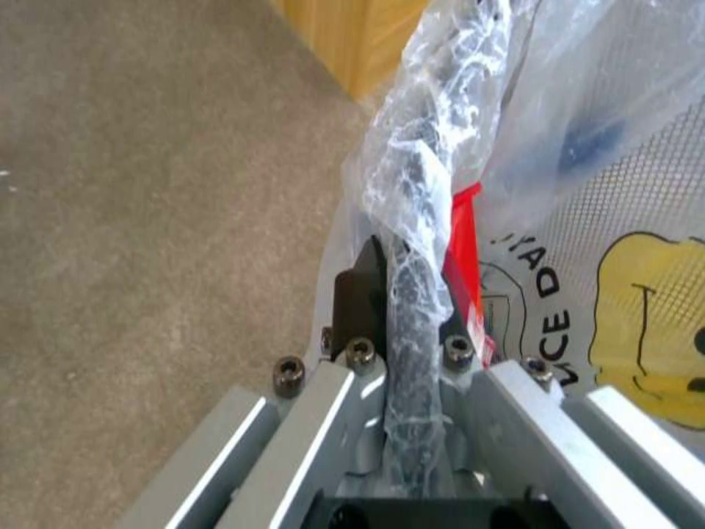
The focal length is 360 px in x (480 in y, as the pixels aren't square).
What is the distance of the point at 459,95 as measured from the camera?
0.12 m

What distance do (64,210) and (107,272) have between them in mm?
104

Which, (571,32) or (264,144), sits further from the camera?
(264,144)

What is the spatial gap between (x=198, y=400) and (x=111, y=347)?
0.12 metres

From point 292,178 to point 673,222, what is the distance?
1.599 feet

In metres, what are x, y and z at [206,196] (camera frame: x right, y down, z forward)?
(-0.222, -0.081, 0.551)

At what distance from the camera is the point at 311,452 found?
0.07 metres

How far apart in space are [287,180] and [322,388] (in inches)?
20.60

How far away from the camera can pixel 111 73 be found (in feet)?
1.98

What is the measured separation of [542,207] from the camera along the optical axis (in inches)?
9.07

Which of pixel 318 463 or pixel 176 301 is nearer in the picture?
pixel 318 463

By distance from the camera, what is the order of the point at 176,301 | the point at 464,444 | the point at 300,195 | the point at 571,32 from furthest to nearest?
the point at 300,195, the point at 176,301, the point at 571,32, the point at 464,444

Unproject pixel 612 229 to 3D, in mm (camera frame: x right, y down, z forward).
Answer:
(158, -17, 214)

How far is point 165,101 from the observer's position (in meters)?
0.60

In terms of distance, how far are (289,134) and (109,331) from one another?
0.35m

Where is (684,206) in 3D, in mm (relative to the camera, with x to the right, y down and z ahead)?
(177, -24, 187)

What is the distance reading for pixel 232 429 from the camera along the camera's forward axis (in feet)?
0.26

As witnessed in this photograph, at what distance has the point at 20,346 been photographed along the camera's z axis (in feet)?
1.44

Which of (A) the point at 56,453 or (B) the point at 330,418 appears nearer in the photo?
(B) the point at 330,418

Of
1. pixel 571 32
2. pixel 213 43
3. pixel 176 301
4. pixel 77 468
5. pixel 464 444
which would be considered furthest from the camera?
pixel 213 43

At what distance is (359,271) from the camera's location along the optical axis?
121mm

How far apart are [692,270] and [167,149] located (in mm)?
624

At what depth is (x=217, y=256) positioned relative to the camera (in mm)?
521
